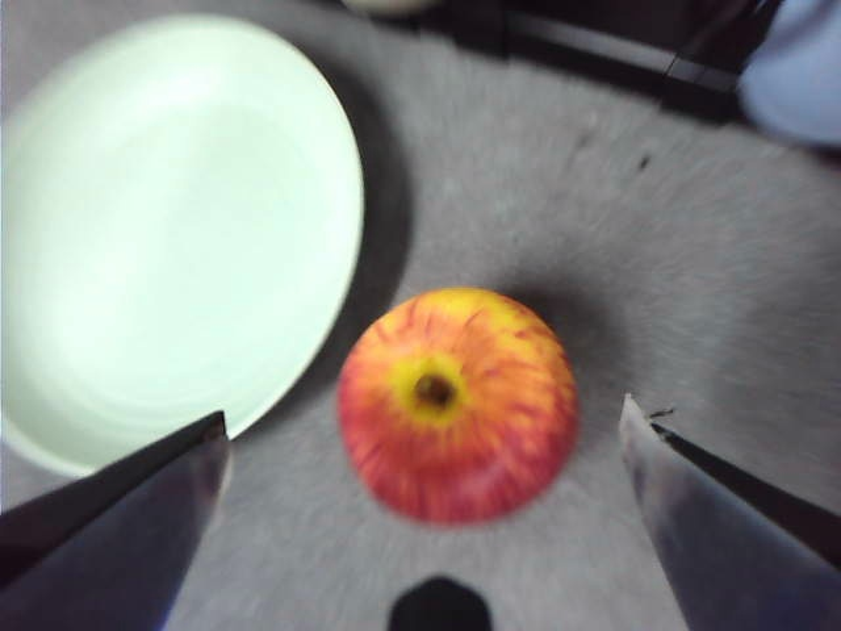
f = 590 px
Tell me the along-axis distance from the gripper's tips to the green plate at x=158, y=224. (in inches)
6.0 in
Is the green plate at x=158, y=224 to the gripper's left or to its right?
Left
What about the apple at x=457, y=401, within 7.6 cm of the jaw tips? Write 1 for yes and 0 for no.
1
